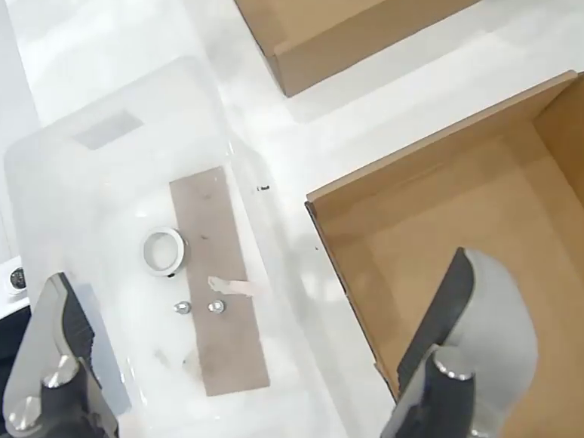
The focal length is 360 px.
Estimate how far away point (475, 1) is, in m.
0.33
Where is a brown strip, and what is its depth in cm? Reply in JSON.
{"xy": [229, 348], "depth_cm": 33.9}
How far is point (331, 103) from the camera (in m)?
0.35
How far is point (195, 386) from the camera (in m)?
0.34
